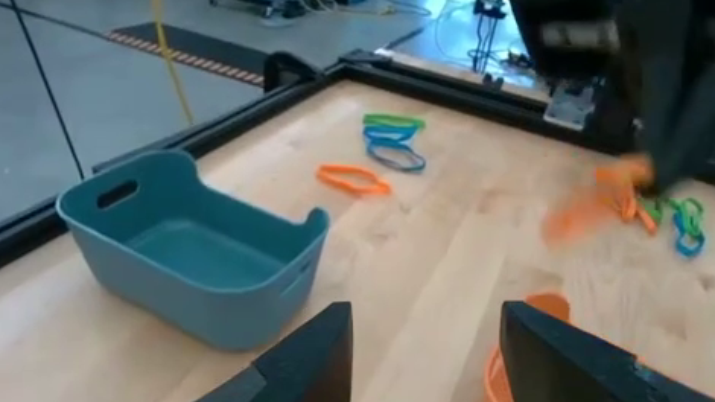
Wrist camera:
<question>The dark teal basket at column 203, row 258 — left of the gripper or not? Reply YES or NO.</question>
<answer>YES</answer>
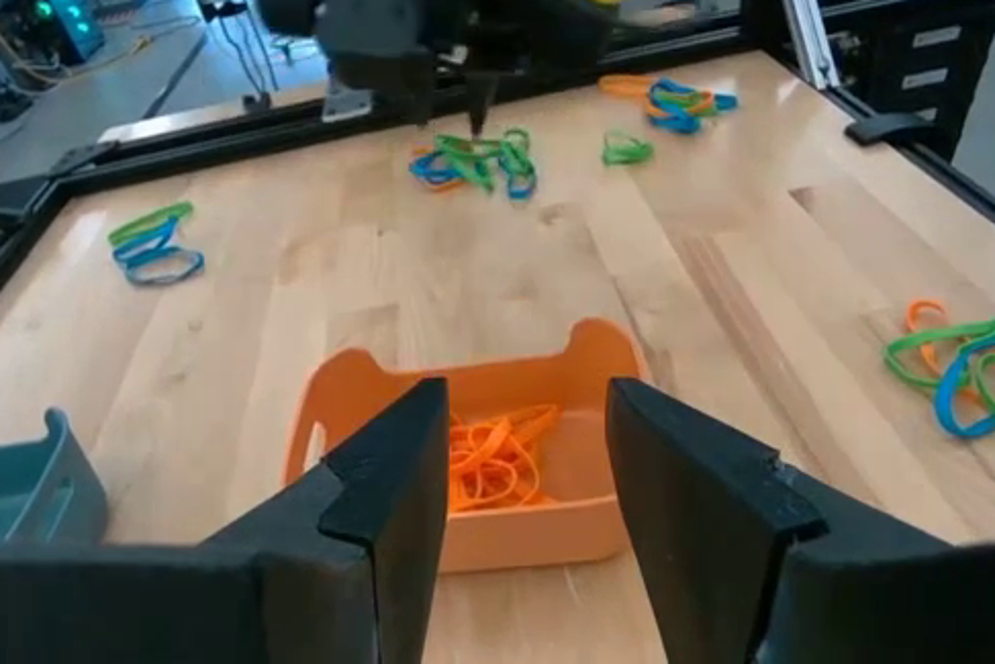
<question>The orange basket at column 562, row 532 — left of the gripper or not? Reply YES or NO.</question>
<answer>NO</answer>
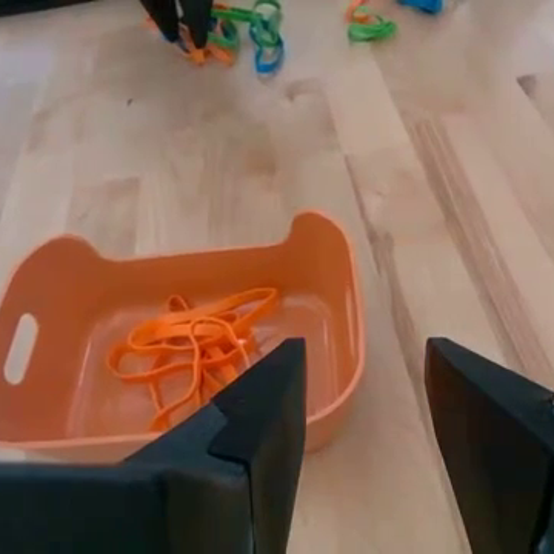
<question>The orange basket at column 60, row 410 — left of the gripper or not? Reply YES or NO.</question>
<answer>YES</answer>
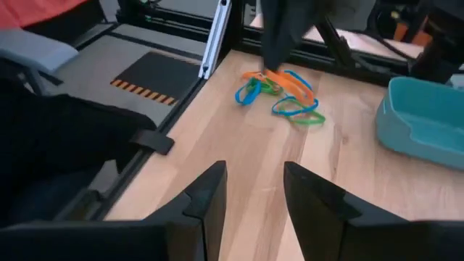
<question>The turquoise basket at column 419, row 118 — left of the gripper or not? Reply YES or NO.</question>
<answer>NO</answer>
